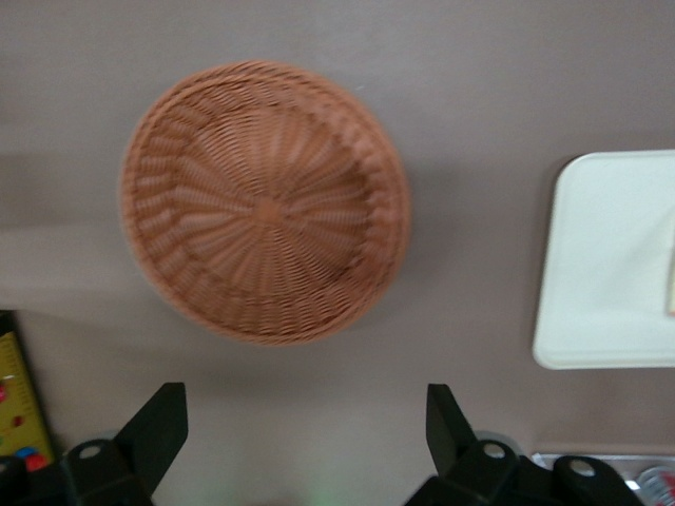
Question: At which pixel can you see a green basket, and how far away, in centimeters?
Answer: No green basket in view, so I can't say.

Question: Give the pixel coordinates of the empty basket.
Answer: (x=158, y=137)

